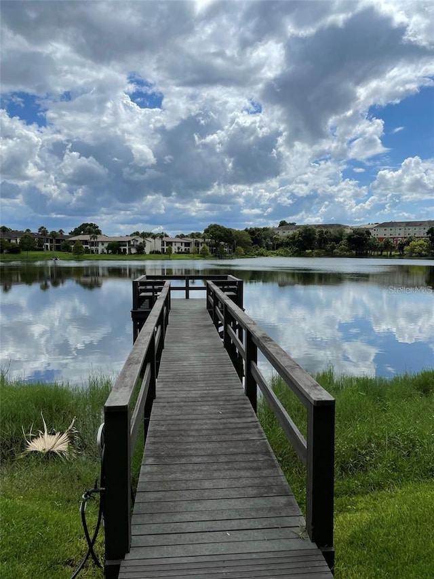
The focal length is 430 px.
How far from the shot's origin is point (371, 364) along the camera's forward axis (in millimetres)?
12312

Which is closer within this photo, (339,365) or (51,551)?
(51,551)

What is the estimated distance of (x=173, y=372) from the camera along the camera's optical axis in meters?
6.25

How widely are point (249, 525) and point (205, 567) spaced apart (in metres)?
0.48

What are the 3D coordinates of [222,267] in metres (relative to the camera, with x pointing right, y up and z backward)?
(0.68, 2.89, -57.72)

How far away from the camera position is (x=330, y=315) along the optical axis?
20.7 metres

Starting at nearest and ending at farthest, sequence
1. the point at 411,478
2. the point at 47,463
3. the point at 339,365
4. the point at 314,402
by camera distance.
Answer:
the point at 314,402
the point at 411,478
the point at 47,463
the point at 339,365

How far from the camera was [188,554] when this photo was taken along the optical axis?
255 centimetres

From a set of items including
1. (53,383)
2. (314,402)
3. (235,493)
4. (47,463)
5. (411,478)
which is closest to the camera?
(314,402)

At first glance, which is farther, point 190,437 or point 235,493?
point 190,437

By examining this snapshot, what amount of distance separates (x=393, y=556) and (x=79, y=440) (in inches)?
201

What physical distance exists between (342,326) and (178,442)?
15.3m

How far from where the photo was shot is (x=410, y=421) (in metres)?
6.45

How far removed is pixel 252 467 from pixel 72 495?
2.43 meters

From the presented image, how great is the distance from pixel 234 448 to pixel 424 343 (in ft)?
42.9

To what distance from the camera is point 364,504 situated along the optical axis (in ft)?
14.1

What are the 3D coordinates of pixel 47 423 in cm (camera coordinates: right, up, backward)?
(-285, -226, -730)

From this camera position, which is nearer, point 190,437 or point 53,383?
point 190,437

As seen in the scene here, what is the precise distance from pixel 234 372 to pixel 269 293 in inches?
904

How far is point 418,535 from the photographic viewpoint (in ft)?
11.0

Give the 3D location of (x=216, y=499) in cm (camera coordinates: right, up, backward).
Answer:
(0, -152, -312)

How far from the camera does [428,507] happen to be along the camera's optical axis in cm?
385

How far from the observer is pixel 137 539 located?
2.69 meters
